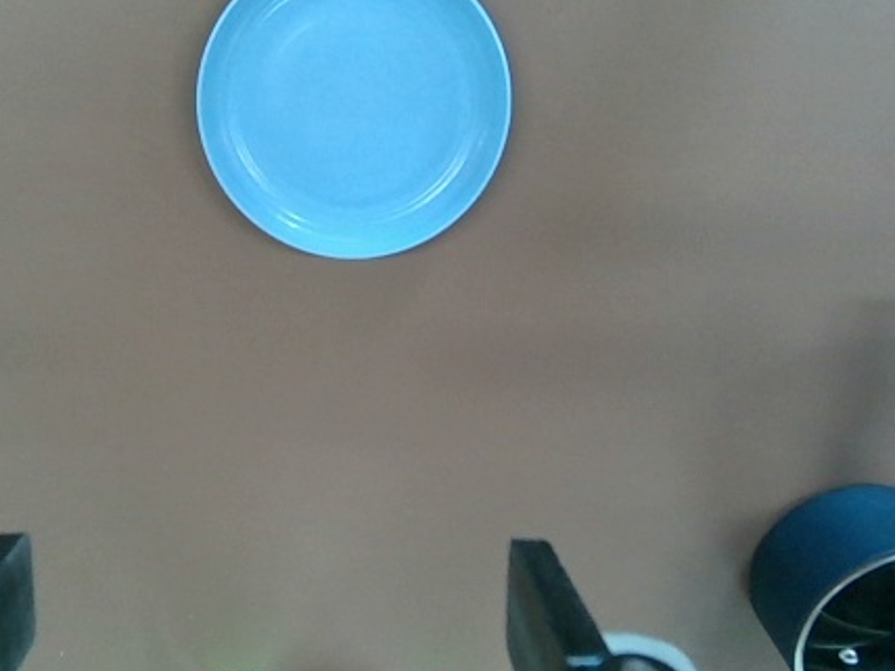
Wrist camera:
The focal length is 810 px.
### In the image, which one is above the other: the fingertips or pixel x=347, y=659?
the fingertips

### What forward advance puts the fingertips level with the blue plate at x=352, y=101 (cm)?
about 38.4 cm

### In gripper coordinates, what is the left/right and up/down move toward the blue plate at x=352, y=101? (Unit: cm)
right: 2.8 cm, up: 12.3 cm

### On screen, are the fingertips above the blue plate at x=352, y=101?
no

